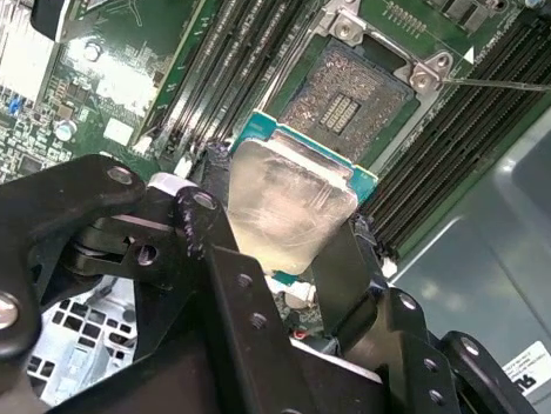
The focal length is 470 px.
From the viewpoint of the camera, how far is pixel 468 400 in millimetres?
104

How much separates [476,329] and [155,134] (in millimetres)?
184

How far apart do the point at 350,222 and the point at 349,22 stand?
11.1cm

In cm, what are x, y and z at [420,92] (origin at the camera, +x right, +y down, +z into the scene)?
(7.1, -5.6, 23.6)

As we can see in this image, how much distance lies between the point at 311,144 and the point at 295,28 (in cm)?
10.4

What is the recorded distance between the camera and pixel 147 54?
0.745ft

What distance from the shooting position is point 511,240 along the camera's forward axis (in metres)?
0.231

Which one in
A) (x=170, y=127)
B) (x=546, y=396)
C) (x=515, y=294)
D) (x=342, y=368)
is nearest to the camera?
(x=342, y=368)

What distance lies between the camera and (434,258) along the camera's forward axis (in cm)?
27.5

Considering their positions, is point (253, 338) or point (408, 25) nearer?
point (253, 338)

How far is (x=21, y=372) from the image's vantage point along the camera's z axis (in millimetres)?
59

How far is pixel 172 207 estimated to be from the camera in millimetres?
112

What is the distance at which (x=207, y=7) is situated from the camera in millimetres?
194

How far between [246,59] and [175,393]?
0.190 m

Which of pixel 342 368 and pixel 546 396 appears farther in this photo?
pixel 546 396

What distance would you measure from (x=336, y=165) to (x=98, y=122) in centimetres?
15.4

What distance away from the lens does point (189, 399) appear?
0.065 m

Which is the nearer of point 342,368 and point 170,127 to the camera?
point 342,368

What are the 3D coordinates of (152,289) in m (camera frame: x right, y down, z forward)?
(-0.029, 0.019, 0.106)

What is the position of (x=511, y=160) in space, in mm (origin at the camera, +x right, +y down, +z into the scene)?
(127, -25, 258)

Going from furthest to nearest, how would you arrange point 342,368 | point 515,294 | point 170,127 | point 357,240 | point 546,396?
point 170,127 > point 515,294 > point 546,396 > point 357,240 > point 342,368

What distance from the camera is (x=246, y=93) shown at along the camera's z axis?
0.776 feet

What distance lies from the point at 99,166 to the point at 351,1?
16.0 cm
